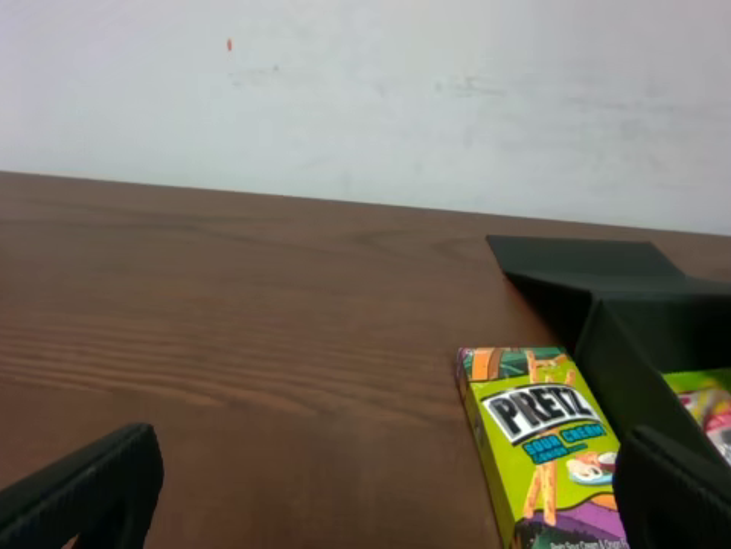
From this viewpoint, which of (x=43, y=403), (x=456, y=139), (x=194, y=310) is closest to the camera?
(x=43, y=403)

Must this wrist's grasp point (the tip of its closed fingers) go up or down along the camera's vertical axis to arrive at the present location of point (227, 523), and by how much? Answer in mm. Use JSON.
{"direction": "down", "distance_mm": 95}

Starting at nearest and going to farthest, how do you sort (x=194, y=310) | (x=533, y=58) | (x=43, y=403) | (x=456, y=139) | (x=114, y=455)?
(x=114, y=455) → (x=43, y=403) → (x=194, y=310) → (x=533, y=58) → (x=456, y=139)

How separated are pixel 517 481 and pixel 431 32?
1.519ft

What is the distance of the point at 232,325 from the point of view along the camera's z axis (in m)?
0.402

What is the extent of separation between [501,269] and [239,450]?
1.027 feet

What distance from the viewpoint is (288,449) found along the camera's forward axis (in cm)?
30.0

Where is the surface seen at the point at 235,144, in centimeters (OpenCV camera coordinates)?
(-16.0, -16.1, 61.8)

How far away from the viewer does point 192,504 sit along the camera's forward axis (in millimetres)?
267

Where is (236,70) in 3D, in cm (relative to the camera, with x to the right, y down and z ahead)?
(-14.8, -23.4, 57.4)

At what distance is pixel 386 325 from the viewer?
1.348 ft

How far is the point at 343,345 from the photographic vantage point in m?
0.385

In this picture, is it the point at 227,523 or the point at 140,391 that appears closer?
the point at 227,523

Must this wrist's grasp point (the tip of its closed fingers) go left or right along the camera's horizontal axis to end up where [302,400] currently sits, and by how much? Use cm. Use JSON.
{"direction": "left", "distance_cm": 4.5}

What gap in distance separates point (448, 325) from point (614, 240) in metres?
0.287

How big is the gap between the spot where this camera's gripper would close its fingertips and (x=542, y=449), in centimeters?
20.4

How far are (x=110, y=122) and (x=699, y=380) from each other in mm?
674

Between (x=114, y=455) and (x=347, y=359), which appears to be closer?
(x=114, y=455)

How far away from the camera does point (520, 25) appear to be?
20.44 inches

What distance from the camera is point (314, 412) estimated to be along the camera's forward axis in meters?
0.326

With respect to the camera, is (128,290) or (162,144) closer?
(128,290)

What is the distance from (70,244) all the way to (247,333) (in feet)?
0.778

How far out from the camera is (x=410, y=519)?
0.263 meters

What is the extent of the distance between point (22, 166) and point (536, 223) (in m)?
0.674

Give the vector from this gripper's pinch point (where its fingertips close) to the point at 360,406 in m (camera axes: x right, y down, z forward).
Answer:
(-0.006, 0.054, 0.237)

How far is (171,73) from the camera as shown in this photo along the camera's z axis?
584 millimetres

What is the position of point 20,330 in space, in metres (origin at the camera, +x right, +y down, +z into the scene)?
(-0.263, 0.043, 0.385)
